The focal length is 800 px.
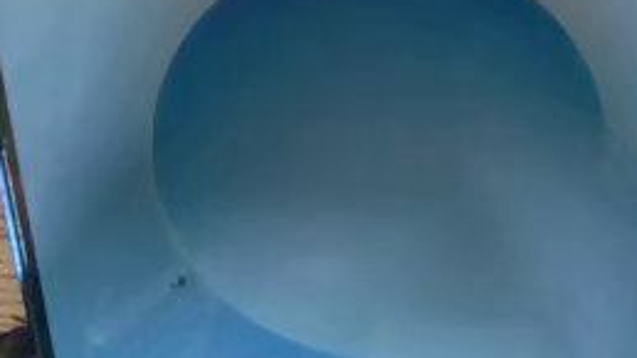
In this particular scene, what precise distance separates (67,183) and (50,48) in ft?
0.046

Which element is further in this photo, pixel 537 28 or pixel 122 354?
pixel 122 354

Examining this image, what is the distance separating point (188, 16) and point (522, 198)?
36 millimetres

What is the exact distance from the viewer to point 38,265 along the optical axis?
8.7cm

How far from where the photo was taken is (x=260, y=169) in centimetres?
7.8

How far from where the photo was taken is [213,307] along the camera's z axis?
87 mm

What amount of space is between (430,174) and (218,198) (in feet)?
0.069

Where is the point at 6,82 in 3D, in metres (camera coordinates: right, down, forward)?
(-0.029, -0.009, 0.078)

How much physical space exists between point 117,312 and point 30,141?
0.021 m

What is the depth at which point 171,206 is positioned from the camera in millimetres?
82

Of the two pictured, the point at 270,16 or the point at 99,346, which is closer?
the point at 270,16

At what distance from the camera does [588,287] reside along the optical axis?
81 mm

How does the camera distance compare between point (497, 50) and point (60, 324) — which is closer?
point (497, 50)

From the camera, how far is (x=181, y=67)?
0.245 feet

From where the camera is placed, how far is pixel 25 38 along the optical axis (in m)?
0.076

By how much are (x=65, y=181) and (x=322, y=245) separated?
26mm

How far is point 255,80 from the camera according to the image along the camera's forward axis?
0.243 ft

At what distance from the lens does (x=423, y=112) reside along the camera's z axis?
74mm

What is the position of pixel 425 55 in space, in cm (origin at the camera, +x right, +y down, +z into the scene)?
(1.0, -1.1, 7.1)

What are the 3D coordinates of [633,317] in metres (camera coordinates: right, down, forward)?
(0.033, 0.014, 0.083)
